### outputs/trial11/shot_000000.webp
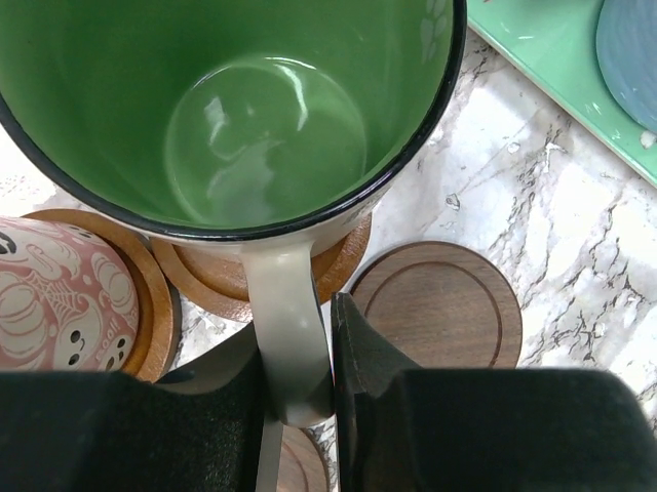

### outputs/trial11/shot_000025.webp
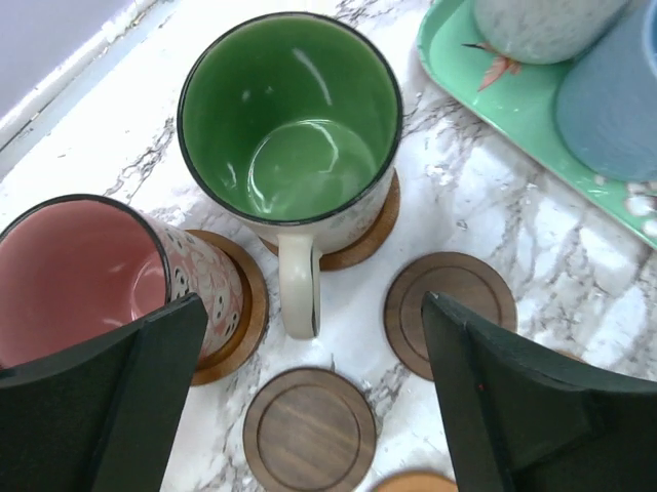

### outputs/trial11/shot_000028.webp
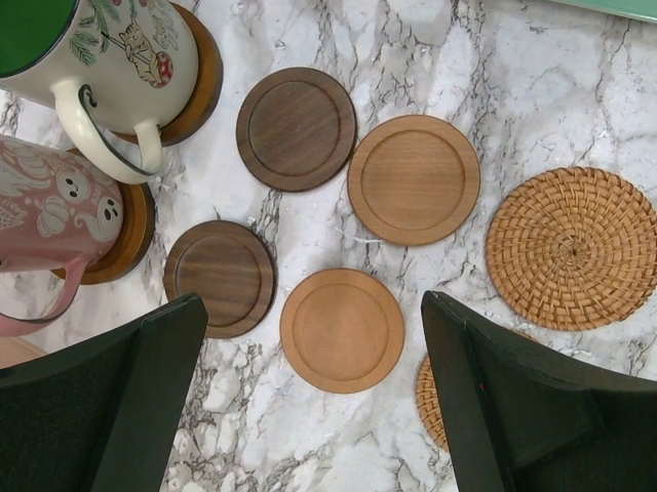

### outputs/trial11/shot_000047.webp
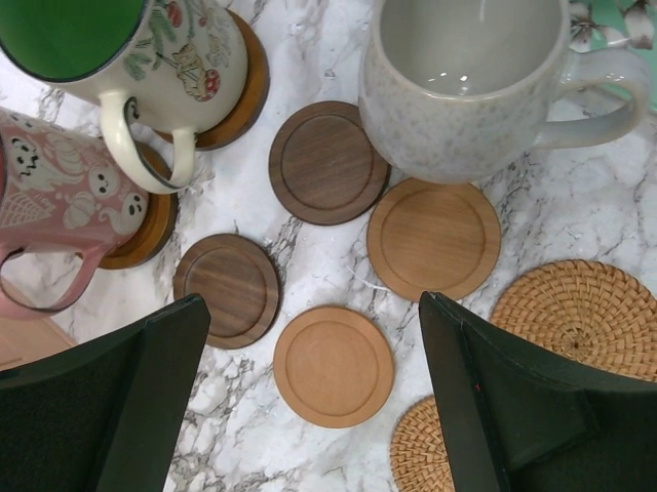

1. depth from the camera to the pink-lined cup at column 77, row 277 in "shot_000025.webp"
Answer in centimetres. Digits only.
19.7
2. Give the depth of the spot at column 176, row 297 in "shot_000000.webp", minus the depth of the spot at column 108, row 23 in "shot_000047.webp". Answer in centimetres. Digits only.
-7.3
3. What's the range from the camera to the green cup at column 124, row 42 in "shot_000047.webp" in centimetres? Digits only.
19.2
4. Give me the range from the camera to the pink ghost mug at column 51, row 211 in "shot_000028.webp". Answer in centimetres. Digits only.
24.1
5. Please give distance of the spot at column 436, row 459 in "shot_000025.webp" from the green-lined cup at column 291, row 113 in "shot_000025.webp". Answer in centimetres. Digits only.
25.0
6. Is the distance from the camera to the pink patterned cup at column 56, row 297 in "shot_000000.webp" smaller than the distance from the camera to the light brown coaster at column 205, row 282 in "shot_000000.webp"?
yes
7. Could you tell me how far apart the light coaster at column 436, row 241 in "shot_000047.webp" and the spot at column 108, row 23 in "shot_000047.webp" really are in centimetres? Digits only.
27.1
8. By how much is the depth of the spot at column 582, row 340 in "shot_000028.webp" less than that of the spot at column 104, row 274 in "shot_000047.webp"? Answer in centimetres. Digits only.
7.5
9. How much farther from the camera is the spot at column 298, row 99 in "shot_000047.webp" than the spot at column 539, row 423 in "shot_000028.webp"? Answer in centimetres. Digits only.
23.2
